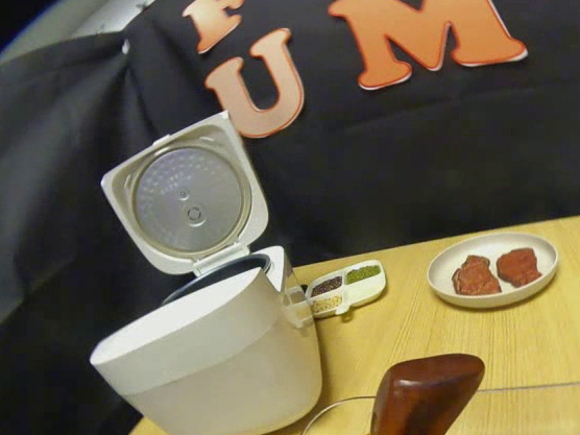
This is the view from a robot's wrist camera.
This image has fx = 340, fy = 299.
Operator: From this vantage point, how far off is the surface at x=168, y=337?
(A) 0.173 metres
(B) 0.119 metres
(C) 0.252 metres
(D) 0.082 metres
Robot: C
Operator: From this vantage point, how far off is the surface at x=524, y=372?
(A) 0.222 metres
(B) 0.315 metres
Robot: A
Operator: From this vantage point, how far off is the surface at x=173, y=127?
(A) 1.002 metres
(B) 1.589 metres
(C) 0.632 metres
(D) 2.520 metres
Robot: A
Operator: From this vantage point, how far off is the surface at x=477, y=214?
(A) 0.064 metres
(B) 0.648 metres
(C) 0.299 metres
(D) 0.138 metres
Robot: B
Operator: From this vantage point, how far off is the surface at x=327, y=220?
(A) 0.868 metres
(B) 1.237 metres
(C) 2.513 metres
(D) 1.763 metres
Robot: A
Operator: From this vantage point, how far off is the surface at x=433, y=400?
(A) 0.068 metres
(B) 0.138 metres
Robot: A
